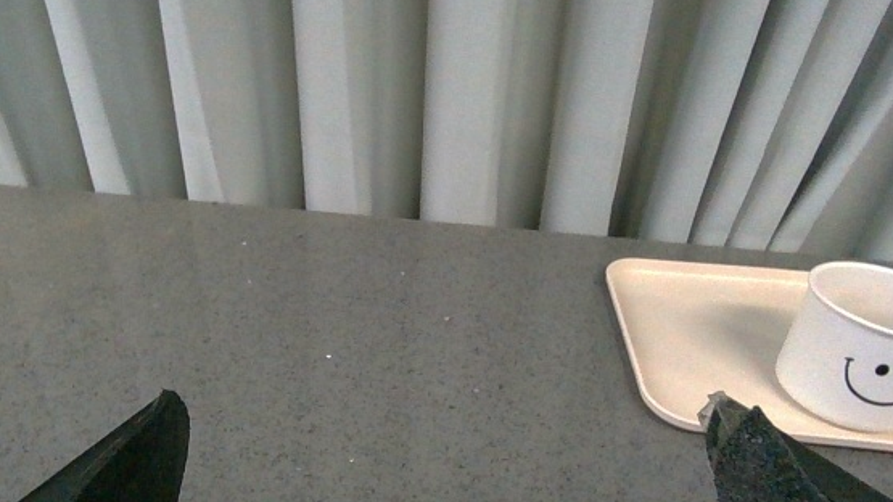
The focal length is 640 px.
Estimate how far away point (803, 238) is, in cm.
64.7
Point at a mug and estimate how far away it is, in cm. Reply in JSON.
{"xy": [837, 367], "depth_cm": 41.5}
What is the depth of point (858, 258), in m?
0.665
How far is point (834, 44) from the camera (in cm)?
53.6
